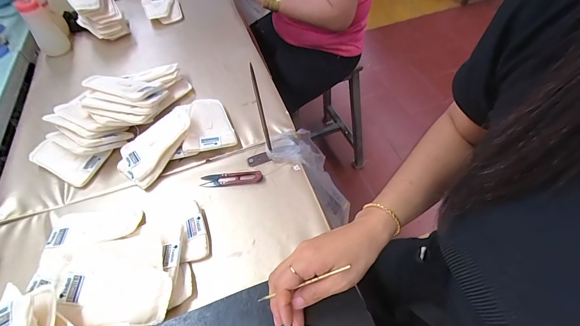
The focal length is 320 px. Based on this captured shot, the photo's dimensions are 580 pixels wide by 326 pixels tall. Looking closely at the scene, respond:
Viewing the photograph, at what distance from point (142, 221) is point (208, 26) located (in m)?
0.59

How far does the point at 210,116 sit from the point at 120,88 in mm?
166

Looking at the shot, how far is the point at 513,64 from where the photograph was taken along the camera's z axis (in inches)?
8.67

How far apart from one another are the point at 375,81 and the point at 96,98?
1.44 metres

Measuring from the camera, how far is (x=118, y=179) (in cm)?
53.8

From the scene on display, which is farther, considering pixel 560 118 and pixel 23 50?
pixel 23 50

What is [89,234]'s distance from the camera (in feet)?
1.45

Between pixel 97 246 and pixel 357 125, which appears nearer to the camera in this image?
pixel 97 246

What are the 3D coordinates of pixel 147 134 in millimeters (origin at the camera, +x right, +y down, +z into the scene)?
(-246, -50, 543)

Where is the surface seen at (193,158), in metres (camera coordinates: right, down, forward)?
(-0.167, -0.007, 0.547)

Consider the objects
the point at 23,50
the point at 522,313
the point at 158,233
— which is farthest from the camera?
the point at 23,50

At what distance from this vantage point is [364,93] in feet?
5.46

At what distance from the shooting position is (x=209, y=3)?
0.94 m

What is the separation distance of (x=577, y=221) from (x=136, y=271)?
42.3 cm

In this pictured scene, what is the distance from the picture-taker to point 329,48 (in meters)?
0.90

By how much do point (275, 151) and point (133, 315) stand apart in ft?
0.95

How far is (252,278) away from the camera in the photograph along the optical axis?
41.7cm

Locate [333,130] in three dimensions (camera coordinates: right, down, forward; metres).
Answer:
(0.190, -0.144, 1.383)

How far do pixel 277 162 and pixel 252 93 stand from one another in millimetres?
177

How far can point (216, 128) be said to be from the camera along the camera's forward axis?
0.56m

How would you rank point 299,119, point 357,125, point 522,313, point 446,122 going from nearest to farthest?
point 522,313
point 446,122
point 357,125
point 299,119

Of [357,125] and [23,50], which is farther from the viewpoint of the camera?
[357,125]

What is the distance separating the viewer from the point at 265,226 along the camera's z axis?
0.45m
